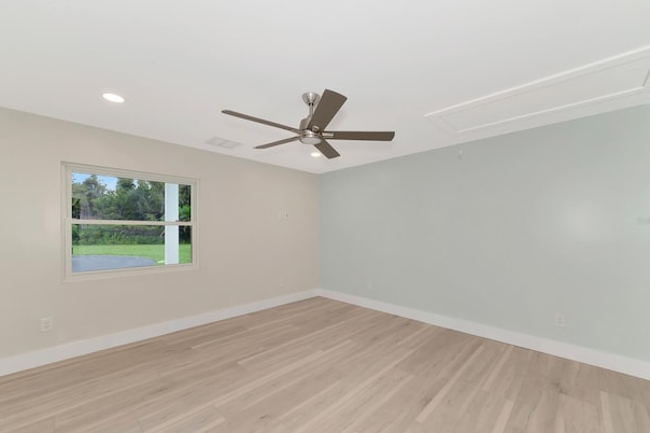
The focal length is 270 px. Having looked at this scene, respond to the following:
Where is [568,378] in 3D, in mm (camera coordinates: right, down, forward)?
(2278, 1511, 2420)

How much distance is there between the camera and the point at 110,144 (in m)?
3.26

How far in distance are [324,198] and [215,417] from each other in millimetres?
4056

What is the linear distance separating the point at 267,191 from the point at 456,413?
392 centimetres

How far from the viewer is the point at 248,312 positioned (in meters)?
4.37

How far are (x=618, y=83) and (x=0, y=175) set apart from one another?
5.50 m

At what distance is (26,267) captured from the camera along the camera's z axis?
275cm

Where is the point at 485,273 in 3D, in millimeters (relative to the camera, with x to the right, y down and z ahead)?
(2084, 731, 3402)

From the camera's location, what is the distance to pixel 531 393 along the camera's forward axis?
2.21 m

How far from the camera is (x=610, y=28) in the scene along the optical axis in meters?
1.54

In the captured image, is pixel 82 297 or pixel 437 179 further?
pixel 437 179

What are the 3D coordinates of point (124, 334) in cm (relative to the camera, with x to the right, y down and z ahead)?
(-238, 141, 324)

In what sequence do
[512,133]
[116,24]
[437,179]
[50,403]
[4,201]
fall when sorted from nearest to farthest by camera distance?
[116,24] → [50,403] → [4,201] → [512,133] → [437,179]

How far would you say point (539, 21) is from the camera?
1.50 meters

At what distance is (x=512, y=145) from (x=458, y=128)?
747mm

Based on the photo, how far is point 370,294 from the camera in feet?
15.3

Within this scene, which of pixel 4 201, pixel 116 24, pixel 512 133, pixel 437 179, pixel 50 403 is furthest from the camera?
pixel 437 179

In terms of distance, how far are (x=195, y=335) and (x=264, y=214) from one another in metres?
2.07

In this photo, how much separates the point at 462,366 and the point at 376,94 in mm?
2764

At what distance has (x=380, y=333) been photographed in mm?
3530

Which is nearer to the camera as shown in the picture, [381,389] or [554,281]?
[381,389]

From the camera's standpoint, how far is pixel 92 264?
319cm
